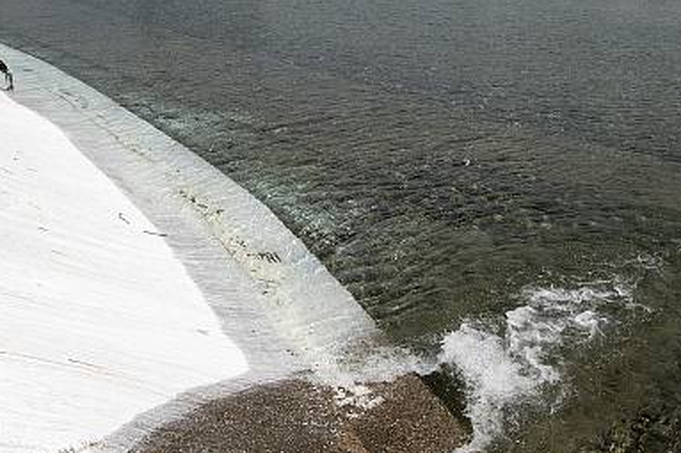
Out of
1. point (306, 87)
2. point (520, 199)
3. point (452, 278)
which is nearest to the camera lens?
point (452, 278)

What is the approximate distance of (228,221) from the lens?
7.75 meters

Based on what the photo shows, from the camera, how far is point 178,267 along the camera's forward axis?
651 centimetres

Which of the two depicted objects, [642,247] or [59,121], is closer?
[642,247]

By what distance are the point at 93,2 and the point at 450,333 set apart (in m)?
18.8

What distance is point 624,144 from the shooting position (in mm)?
11157

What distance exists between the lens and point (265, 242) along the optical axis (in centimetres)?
733

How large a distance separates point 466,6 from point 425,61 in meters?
8.73

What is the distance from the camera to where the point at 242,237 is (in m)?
7.43

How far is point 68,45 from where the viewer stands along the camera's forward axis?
15.7 meters

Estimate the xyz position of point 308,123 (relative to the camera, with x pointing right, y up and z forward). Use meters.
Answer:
(-0.50, 1.54, 11.32)

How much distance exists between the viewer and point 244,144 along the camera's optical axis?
33.8 feet

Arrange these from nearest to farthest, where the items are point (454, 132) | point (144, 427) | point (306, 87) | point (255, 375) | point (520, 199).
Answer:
1. point (144, 427)
2. point (255, 375)
3. point (520, 199)
4. point (454, 132)
5. point (306, 87)

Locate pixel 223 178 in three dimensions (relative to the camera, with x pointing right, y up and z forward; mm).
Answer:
(-1411, 566, 8851)

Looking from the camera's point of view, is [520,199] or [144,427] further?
[520,199]

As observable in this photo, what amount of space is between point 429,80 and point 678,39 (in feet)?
28.4

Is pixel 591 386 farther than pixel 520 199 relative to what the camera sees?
No

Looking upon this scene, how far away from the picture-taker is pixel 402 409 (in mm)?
5067

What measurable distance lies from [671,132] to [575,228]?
460 centimetres

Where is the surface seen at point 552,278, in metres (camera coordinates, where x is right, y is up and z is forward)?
(1.94, -0.49, 7.10)

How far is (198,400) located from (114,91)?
8920 mm

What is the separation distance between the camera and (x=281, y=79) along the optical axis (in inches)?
544

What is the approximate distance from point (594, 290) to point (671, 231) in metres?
1.86
